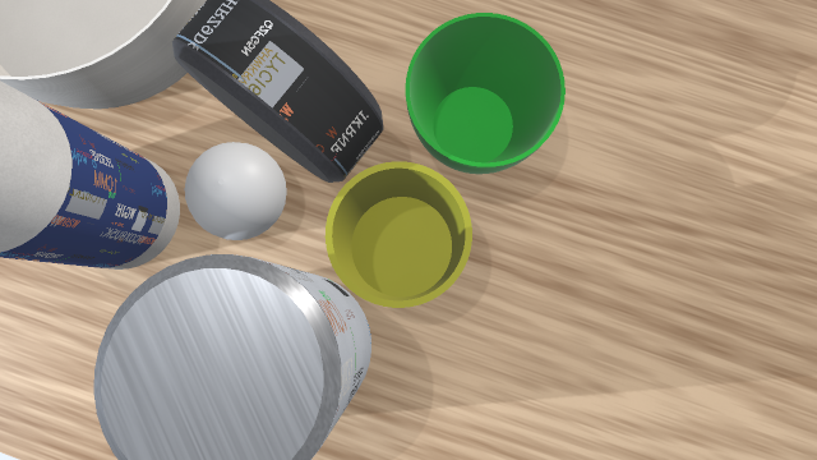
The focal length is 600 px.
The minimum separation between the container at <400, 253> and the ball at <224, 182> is 2.7cm.
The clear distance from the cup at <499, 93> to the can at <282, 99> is 1.0cm.
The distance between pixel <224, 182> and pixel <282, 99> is 5.4cm.
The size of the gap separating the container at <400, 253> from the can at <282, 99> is 0.6cm.
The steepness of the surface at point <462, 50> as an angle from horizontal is 78°.
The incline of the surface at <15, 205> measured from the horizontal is 65°.
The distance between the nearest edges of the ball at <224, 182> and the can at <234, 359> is 1.8cm.
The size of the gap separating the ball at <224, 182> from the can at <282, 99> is 0.6cm.
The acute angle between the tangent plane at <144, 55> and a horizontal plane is 88°.
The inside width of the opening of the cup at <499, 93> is 5.9cm.
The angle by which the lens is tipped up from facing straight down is 7°.
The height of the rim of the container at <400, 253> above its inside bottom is 5.3cm.
